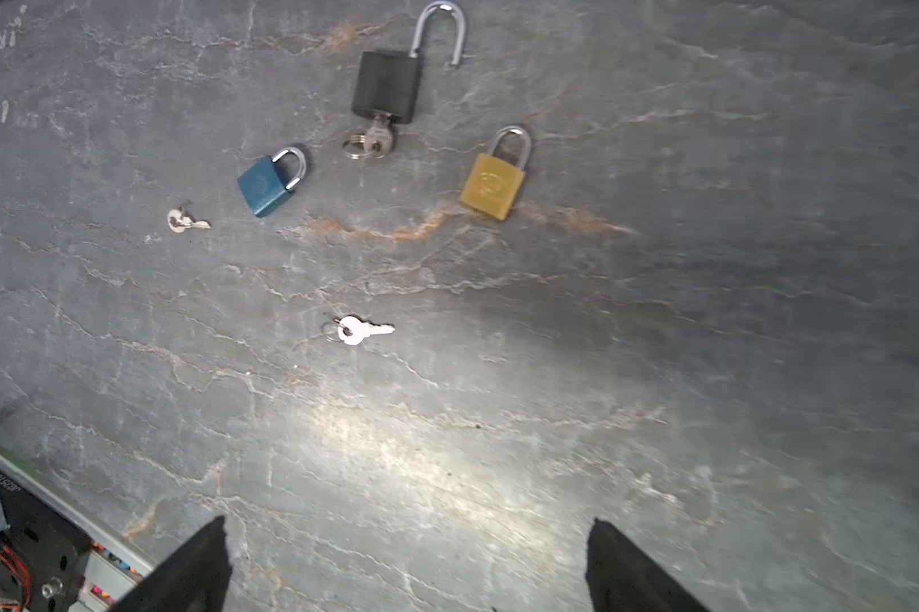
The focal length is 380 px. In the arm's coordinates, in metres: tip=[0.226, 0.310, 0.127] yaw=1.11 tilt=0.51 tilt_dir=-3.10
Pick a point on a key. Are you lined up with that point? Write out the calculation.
Key: pixel (353, 330)
Going straight down, the gripper lands at: (458, 420)
Gap right in the picture ≈ -0.060 m
Gap up in the picture ≈ 0.045 m
Picture right, in the arm's axes = (cos(yaw), sin(yaw)) = (cos(1.11), sin(1.11)) = (0.445, 0.896)
Picture up, in the arm's axes = (-sin(yaw), cos(yaw)) = (-0.896, 0.445)
Move = gap right · picture right + gap up · picture up = -0.060 · (0.445, 0.896) + 0.045 · (-0.896, 0.445) = (-0.067, -0.034) m
Goal = tip + move = (0.226, 0.310) + (-0.067, -0.034) = (0.159, 0.276) m
Distance to move = √((-0.067)² + (-0.034)²) = 0.075 m
Lined up (within 0.02 m)? 0.075 ≥ 0.02, so no
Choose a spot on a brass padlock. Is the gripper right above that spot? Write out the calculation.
Brass padlock: pixel (493, 185)
Going straight down, the gripper lands at: (458, 420)
Gap right in the picture ≈ 0.018 m
Gap up in the picture ≈ 0.114 m
Picture right, in the arm's axes = (cos(yaw), sin(yaw)) = (cos(1.11), sin(1.11)) = (0.445, 0.896)
Picture up, in the arm's axes = (-sin(yaw), cos(yaw)) = (-0.896, 0.445)
Move = gap right · picture right + gap up · picture up = 0.018 · (0.445, 0.896) + 0.114 · (-0.896, 0.445) = (-0.094, 0.067) m
Goal = tip + move = (0.226, 0.310) + (-0.094, 0.067) = (0.132, 0.377) m
Distance to move = √((-0.094)² + 0.067²) = 0.115 m
Lined up (within 0.02 m)? 0.115 ≥ 0.02, so no
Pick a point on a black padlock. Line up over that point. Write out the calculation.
Black padlock: pixel (387, 81)
Going straight down, the gripper lands at: (458, 420)
Gap right in the picture ≈ -0.036 m
Gap up in the picture ≈ 0.170 m
Picture right, in the arm's axes = (cos(yaw), sin(yaw)) = (cos(1.11), sin(1.11)) = (0.445, 0.896)
Picture up, in the arm's axes = (-sin(yaw), cos(yaw)) = (-0.896, 0.445)
Move = gap right · picture right + gap up · picture up = -0.036 · (0.445, 0.896) + 0.170 · (-0.896, 0.445) = (-0.168, 0.043) m
Goal = tip + move = (0.226, 0.310) + (-0.168, 0.043) = (0.058, 0.353) m
Distance to move = √((-0.168)² + 0.043²) = 0.173 m
Lined up before moving (within 0.02 m)? 0.173 ≥ 0.02, so no
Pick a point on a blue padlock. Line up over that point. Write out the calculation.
Blue padlock: pixel (263, 187)
Going straight down, the gripper lands at: (458, 420)
Gap right in the picture ≈ -0.111 m
Gap up in the picture ≈ 0.123 m
Picture right, in the arm's axes = (cos(yaw), sin(yaw)) = (cos(1.11), sin(1.11)) = (0.445, 0.896)
Picture up, in the arm's axes = (-sin(yaw), cos(yaw)) = (-0.896, 0.445)
Move = gap right · picture right + gap up · picture up = -0.111 · (0.445, 0.896) + 0.123 · (-0.896, 0.445) = (-0.160, -0.045) m
Goal = tip + move = (0.226, 0.310) + (-0.160, -0.045) = (0.066, 0.265) m
Distance to move = √((-0.160)² + (-0.045)²) = 0.166 m
Lined up before moving (within 0.02 m)? 0.166 ≥ 0.02, so no
